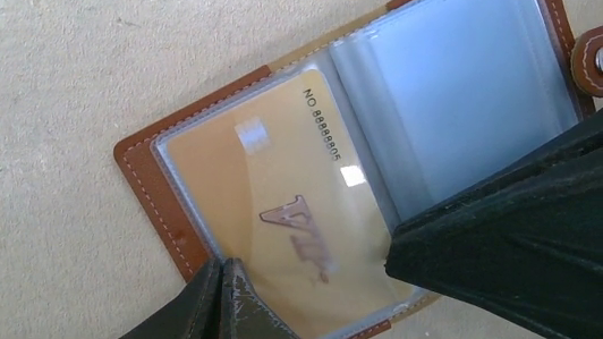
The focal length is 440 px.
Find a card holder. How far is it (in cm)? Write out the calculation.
Position in the image: (415, 84)
Endpoints: (181, 270), (568, 73)
Span in pixels = sqrt((568 - 181)**2 + (270 - 73)**2) = 434 px
True span ~ 15.7 cm
Distance = focal length * true span / span in pixels = 440 * 15.7 / 434 = 15.9 cm
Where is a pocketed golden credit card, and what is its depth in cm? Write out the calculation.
Position in the image: (269, 171)
Endpoints: (238, 104), (341, 327)
Span in pixels = sqrt((341 - 238)**2 + (327 - 104)**2) = 246 px
True span ~ 8.9 cm
Distance = focal length * true span / span in pixels = 440 * 8.9 / 246 = 15.9 cm
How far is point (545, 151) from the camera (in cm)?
12.3
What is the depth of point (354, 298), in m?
0.161
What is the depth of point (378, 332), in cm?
17.0
